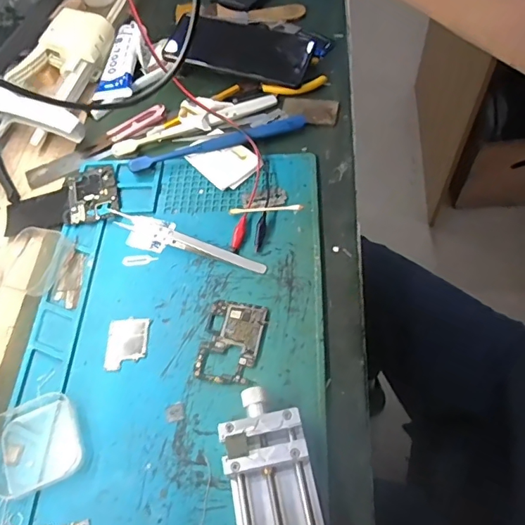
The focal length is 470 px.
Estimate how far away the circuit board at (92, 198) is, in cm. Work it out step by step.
Edge pixels: (92, 167), (92, 223)
Actual size across the view ≈ 5.7 cm
Size in pixels = 223 - 167 = 56 px
Depth = focal length × actual size / size in pixels = 470 × 5.7 / 56 = 47.8 cm
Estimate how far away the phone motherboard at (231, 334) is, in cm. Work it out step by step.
Edge pixels: (242, 303), (219, 384)
Actual size across the view ≈ 6.8 cm
Size in pixels = √((242 - 219)² + (384 - 303)²) = 84 px
Depth = focal length × actual size / size in pixels = 470 × 6.8 / 84 = 38.0 cm
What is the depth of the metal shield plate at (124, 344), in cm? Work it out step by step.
Edge pixels: (118, 320), (118, 370)
Actual size across the view ≈ 4.3 cm
Size in pixels = 370 - 320 = 50 px
Depth = focal length × actual size / size in pixels = 470 × 4.3 / 50 = 40.4 cm
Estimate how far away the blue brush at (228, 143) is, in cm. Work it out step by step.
Edge pixels: (128, 167), (305, 120)
Actual size across the view ≈ 19.0 cm
Size in pixels = √((305 - 128)² + (167 - 120)²) = 183 px
Depth = focal length × actual size / size in pixels = 470 × 19.0 / 183 = 48.8 cm
